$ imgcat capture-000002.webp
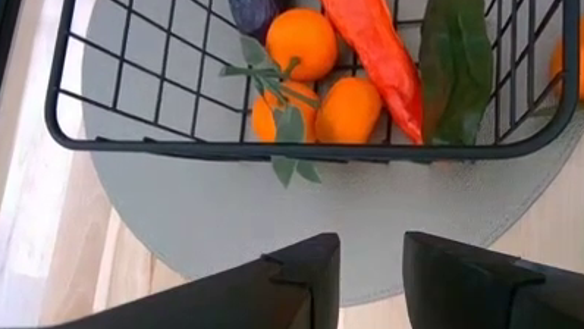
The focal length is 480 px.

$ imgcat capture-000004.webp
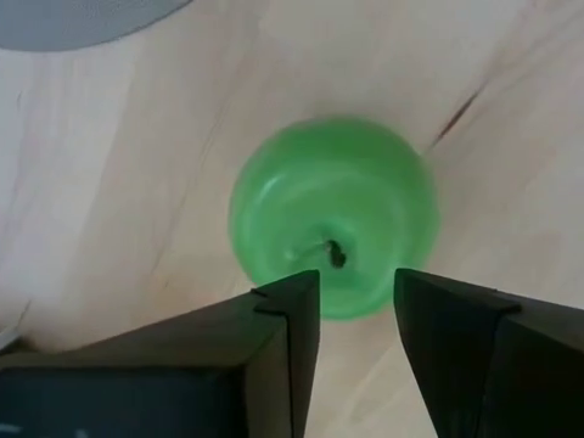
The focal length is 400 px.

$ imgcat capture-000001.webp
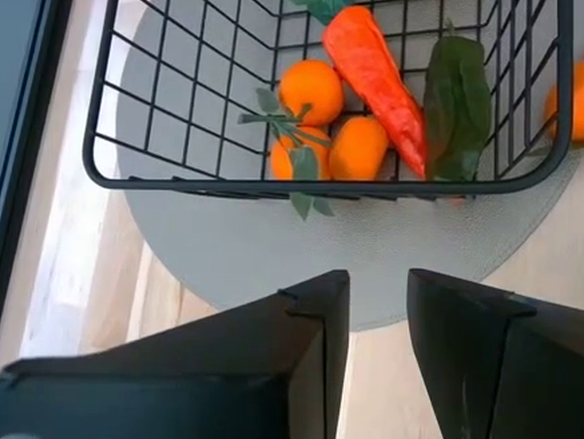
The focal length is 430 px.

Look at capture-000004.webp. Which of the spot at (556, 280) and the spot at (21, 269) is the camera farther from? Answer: The spot at (21, 269) is further.
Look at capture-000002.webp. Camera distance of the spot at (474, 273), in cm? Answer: Approximately 7 centimetres.
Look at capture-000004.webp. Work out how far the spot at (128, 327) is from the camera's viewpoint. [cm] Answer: It's 25 centimetres away.
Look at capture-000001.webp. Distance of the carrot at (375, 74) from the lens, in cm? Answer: 27 centimetres, roughly.
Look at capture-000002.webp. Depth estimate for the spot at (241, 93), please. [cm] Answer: That's 33 centimetres.
